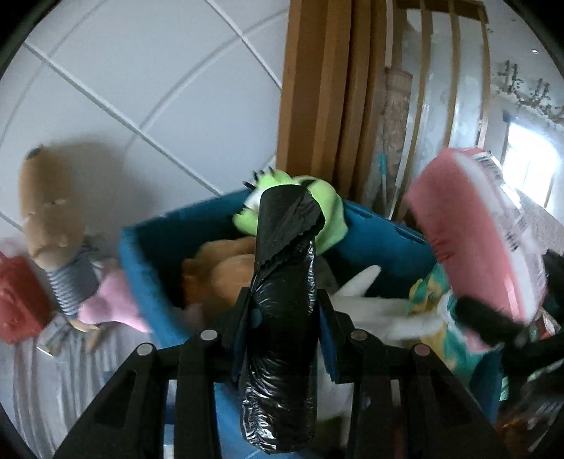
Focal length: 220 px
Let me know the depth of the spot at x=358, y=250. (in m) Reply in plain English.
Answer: The spot at x=358, y=250 has a depth from the camera of 0.435 m.
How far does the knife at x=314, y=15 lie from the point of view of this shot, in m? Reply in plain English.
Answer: I don't see a knife.
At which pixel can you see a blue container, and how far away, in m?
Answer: x=148, y=282, 0.203 m
